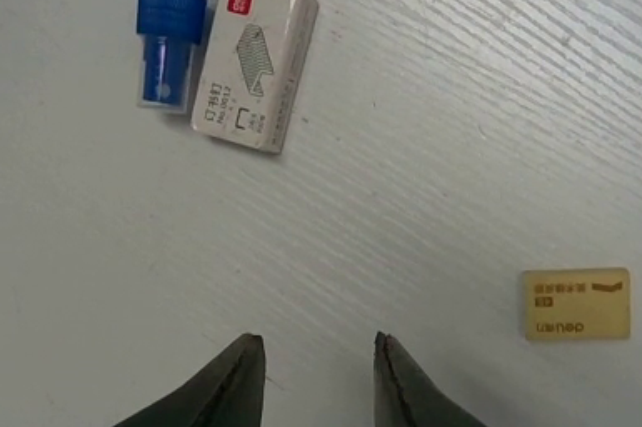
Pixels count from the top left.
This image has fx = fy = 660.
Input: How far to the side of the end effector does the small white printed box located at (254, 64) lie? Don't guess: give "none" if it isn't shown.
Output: Best guess: 2.5cm left.
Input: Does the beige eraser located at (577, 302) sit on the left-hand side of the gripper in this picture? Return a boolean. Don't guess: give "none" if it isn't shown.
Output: false
